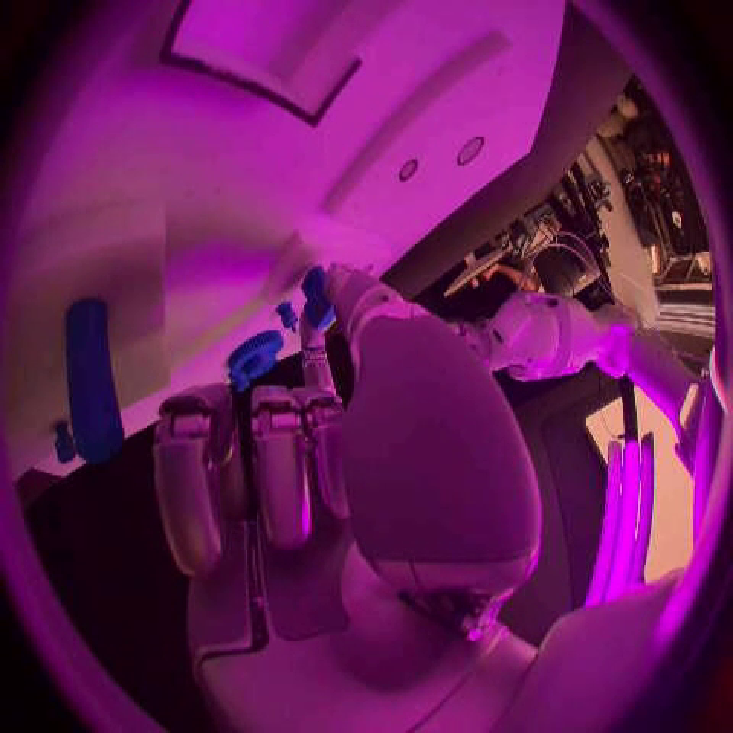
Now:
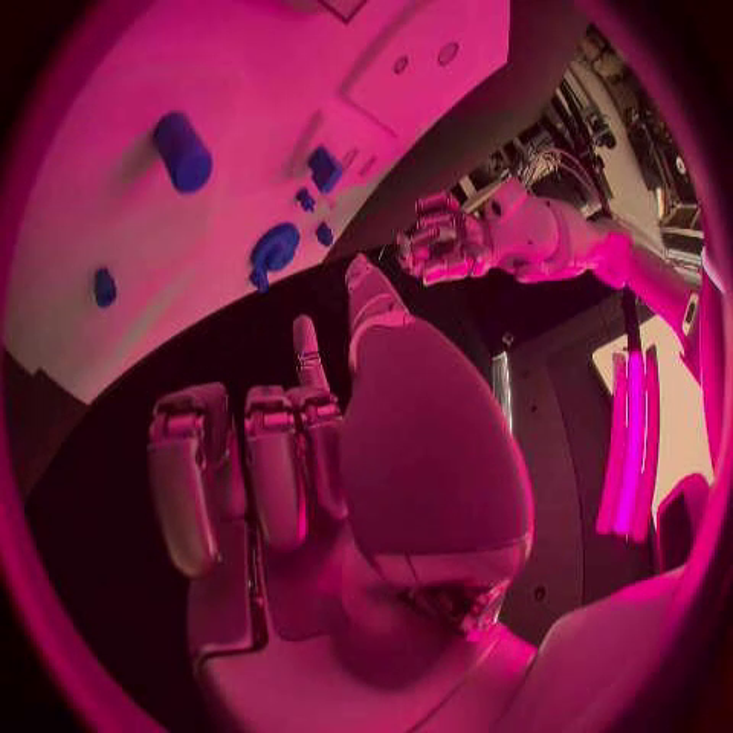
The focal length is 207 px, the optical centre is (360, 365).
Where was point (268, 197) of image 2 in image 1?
[241, 319]
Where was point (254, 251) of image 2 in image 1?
[231, 357]
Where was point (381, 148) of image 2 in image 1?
[376, 258]
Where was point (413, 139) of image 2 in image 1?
[414, 243]
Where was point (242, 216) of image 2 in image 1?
[212, 338]
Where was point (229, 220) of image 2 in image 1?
[198, 345]
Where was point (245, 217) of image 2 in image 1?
[216, 338]
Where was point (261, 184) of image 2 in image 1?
[231, 312]
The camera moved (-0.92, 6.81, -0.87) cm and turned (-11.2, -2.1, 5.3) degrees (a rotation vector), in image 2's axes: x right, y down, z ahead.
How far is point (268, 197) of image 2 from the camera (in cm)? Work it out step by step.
Same point in image 1: (241, 319)
Lens distortion: too large to triangulate
Estimated depth ≈ 14.4 cm
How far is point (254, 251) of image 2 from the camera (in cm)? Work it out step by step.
Same point in image 1: (231, 357)
Lens distortion: too large to triangulate
Estimated depth ≈ 19.1 cm
